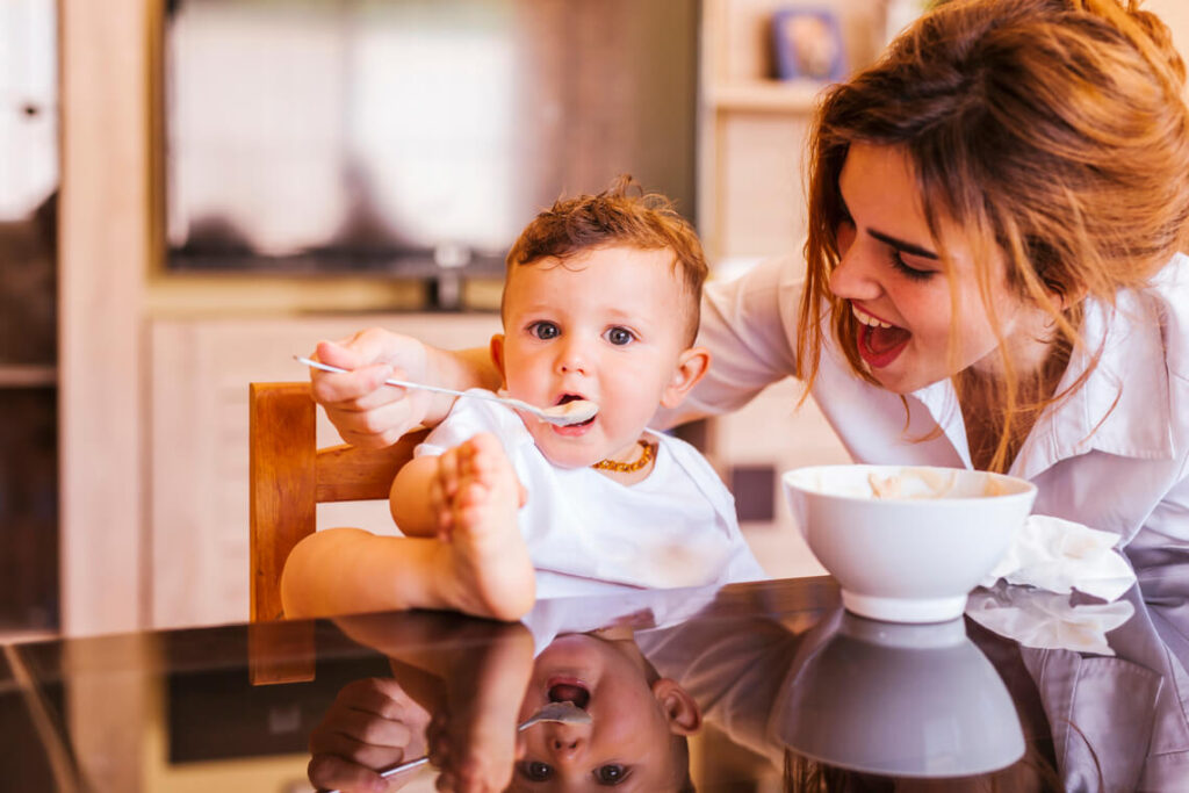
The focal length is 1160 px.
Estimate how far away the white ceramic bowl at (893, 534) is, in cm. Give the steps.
Opposite edges: (783, 490), (1035, 498)
Actual span ≈ 15.0 cm
Span in pixels = √((1035 − 783)² + (498 − 490)²) = 252 px
Depth = focal length × actual span ÷ span in pixels = 1160 × 15.0 ÷ 252 = 69.0 cm
